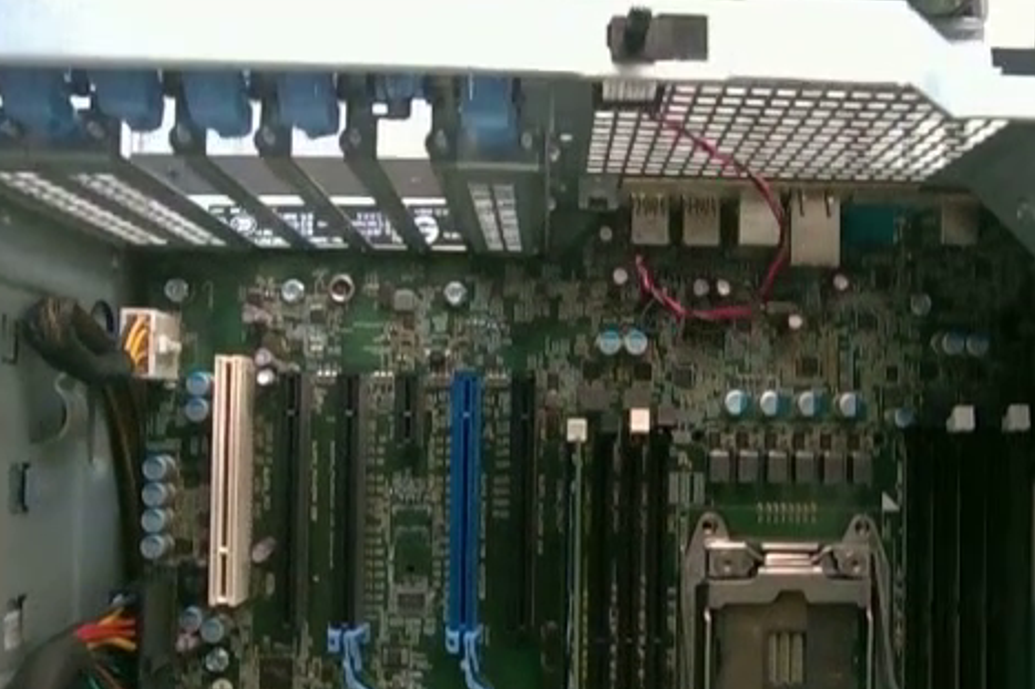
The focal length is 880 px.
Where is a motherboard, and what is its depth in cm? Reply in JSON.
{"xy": [561, 519], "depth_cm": 31.9}
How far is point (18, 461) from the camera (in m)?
0.25
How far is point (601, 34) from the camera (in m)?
0.17
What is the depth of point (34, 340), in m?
0.25
